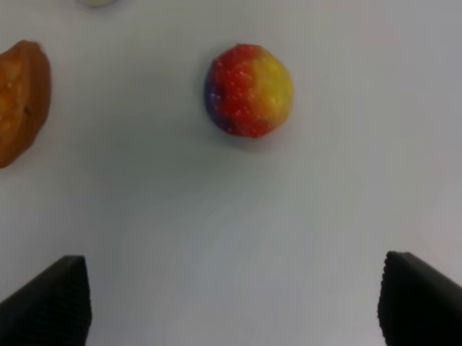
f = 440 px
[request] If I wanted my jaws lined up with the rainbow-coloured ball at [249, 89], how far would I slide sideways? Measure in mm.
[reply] 15 mm right
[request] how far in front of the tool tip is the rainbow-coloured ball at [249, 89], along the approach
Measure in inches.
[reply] 8.1 in
